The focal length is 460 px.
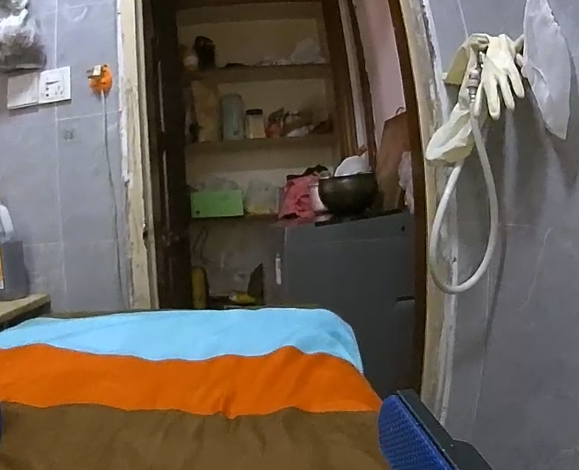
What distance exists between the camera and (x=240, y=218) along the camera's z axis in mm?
2224

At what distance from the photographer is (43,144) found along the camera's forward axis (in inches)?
37.55

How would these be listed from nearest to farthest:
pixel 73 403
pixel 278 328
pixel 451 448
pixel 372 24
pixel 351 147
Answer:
pixel 451 448 < pixel 73 403 < pixel 278 328 < pixel 372 24 < pixel 351 147

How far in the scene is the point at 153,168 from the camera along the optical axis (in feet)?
3.579

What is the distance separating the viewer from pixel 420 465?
0.297 feet

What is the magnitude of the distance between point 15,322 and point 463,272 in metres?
1.037

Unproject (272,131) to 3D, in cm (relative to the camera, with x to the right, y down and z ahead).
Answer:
(-7.6, -53.6, 232.2)

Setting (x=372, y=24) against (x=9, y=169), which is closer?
(x=9, y=169)

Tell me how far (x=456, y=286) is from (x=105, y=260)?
804 millimetres

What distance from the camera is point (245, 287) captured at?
222.1cm

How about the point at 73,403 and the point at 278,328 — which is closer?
the point at 73,403

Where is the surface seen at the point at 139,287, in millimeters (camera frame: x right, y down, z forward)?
(-345, 122, 1007)

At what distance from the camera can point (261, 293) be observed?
194.5 centimetres

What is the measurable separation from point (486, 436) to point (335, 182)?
3.144ft

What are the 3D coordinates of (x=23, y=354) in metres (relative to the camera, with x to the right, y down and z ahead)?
(-0.324, 0.149, 0.478)

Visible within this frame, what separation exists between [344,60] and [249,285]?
1.247 metres

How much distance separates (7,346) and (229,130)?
1.922 meters

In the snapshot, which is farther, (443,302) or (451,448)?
(443,302)

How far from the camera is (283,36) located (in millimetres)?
2352

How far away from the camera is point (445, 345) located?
1.071 m

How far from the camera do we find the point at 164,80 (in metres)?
1.798

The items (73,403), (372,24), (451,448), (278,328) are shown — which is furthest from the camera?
(372,24)

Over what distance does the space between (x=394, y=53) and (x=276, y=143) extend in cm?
89.0
